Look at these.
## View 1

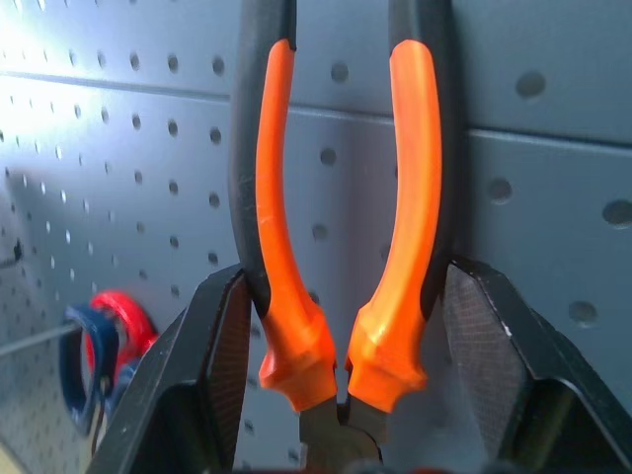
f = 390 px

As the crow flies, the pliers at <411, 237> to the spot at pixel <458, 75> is 4 centimetres.
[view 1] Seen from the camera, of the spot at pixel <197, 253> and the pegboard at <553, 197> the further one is the spot at pixel <197, 253>.
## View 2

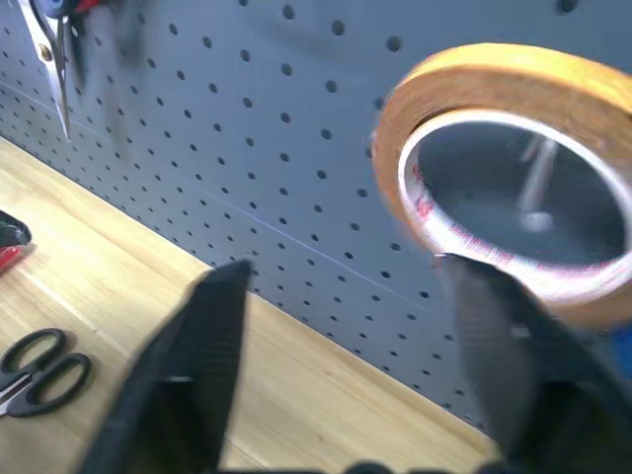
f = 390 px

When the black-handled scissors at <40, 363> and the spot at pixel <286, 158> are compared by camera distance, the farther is the black-handled scissors at <40, 363>.
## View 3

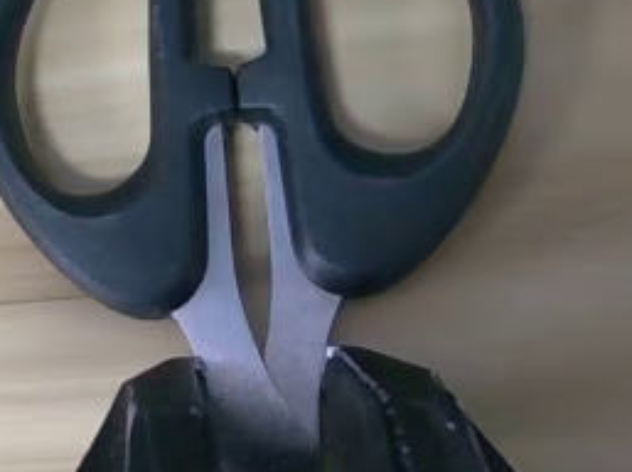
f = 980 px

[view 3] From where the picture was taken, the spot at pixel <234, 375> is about 10 centimetres away.
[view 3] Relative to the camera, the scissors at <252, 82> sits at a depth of 11 centimetres.
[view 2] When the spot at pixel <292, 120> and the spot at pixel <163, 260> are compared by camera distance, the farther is the spot at pixel <163, 260>.
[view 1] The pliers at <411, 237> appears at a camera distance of 8 centimetres.
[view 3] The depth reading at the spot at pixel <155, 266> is 11 centimetres.
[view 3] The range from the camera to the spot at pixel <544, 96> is 11 centimetres.
